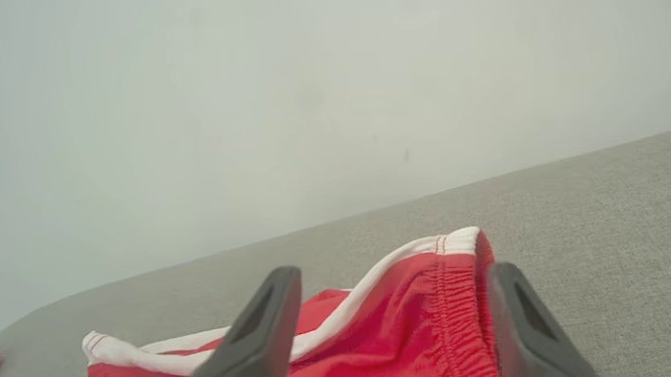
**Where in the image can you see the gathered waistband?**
[472, 364]

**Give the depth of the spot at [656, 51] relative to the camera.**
The spot at [656, 51] appears at a camera distance of 51.3 cm.

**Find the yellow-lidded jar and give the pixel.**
I don't see any yellow-lidded jar in this image.

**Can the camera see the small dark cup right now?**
No

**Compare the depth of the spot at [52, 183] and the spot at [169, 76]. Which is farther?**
Between the spot at [52, 183] and the spot at [169, 76], the object deeper in the scene is the spot at [52, 183].

